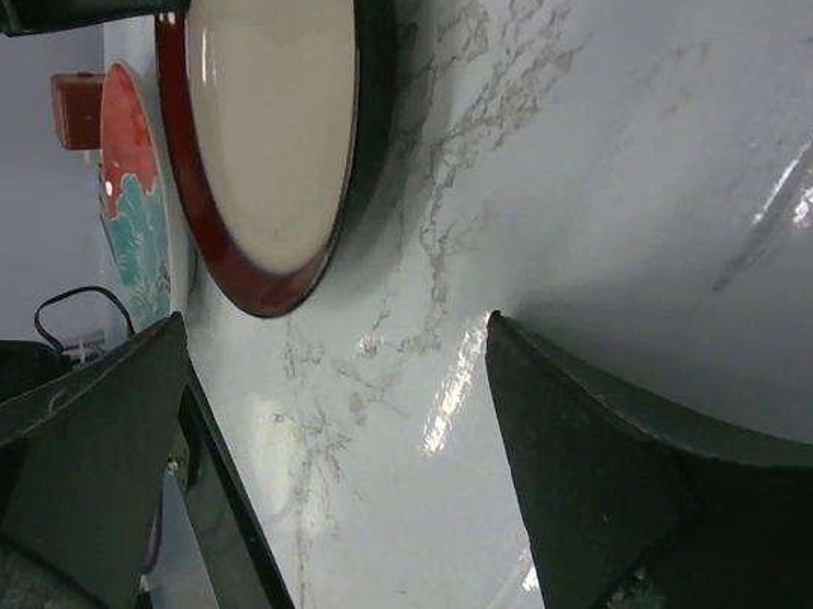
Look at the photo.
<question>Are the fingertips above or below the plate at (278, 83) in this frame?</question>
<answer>below</answer>
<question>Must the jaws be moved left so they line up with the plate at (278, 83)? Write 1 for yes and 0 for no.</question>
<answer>1</answer>
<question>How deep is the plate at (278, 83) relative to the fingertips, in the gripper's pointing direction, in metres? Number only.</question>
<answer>0.12</answer>
